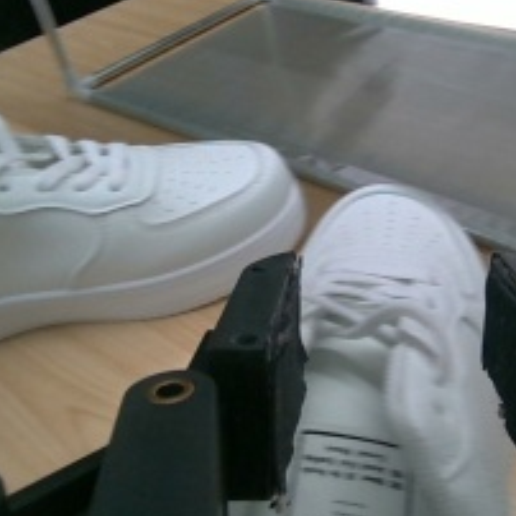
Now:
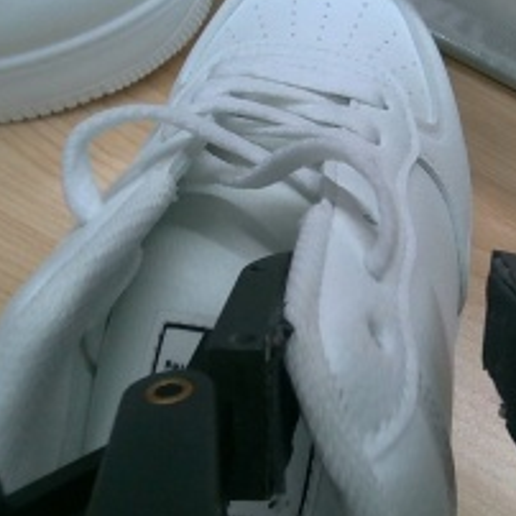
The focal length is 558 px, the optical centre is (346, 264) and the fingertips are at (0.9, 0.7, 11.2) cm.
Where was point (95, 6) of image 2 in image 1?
[230, 234]
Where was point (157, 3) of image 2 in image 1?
[270, 229]
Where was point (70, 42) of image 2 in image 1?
[211, 259]
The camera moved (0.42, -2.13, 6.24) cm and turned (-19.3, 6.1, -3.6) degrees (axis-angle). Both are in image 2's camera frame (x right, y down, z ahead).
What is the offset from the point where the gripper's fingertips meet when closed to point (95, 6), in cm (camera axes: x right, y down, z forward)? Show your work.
In image 1: (230, 234)
Lens distortion: small
With the camera's turn undone = (230, 234) rotated by (19.3, -6.1, 3.6) degrees = (162, 20)
Shift in x = 162 - 95 = 67 px
Pixels from centre = 162 - 346 = -184 px
Depth = (focal length * move right - pixels from centre * move ahead) / shift = (558 * 0.42 - (-184) * 6.24) / 67 = (234.36 - (-1148.16)) / 67 = 1382.52 / 67 = 20.6 cm
Right of the camera: about -9.4 cm
Down from the camera: about -9.7 cm
Offset = (right, down, depth) - fingertips = (-9.4, -9.7, 20.6) - (0.9, 0.7, 11.2) = (-10.3, -10.4, 9.4) cm
Is that point where the fingertips would close? no
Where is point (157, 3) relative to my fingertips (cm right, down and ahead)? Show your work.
In image 1: (270, 229)
Lens distortion: small
With the camera's turn undone = (270, 229) rotated by (19.3, -6.1, 3.6) degrees = (208, 18)
Shift in x = 208 - 157 = 51 px
Pixels from centre = 208 - 346 = -138 px
Depth = (focal length * move right - pixels from centre * move ahead) / shift = (558 * 0.42 - (-138) * 6.24) / 51 = (234.36 - (-861.12)) / 51 = 1095.48 / 51 = 21.5 cm
Right of the camera = (x - centre x) * depth / focal length = (157 - 346) * 21.5 / 558 = -7.3 cm
Down from the camera = (y - centre y) * depth / focal length = (3 - 264) * 21.5 / 558 = -10.1 cm
Offset = (right, down, depth) - fingertips = (-7.3, -10.1, 21.5) - (0.9, 0.7, 11.2) = (-8.2, -10.8, 10.3) cm
Is that point where the fingertips would close? no
